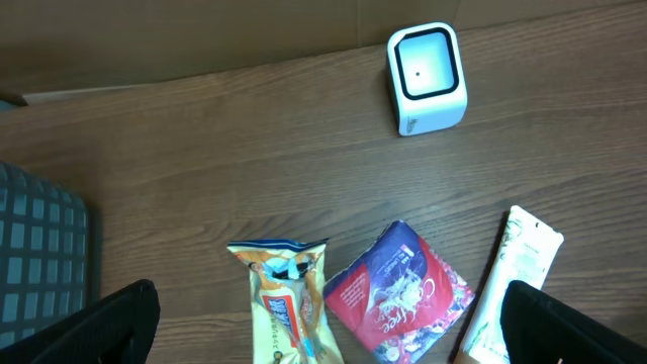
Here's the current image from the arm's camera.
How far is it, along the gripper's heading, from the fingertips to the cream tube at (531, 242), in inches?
10.0

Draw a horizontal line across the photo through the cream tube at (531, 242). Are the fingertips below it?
yes

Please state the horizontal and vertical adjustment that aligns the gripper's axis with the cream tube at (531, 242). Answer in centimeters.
right by 25.1; down by 16.7

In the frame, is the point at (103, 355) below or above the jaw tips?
below

